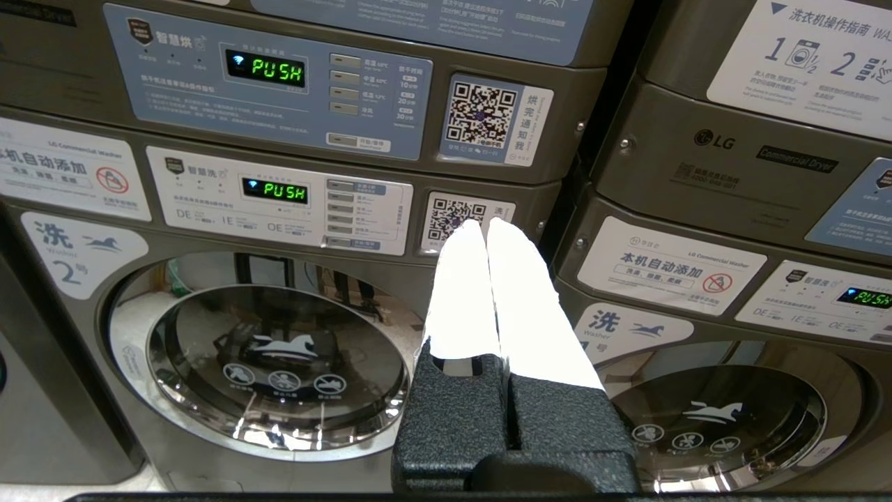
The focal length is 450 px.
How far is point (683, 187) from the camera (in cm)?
47.6
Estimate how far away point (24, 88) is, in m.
0.429
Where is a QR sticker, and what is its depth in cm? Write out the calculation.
Pixel: (481, 105)
Edges: (449, 109), (511, 121)
Size in the image = sqrt((511 - 449)**2 + (121 - 109)**2) = 63 px
Actual size ~ 6.3 cm
Distance = focal length * actual size / size in the image = 450 * 6.3 / 63 = 45.0 cm
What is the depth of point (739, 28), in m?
0.378
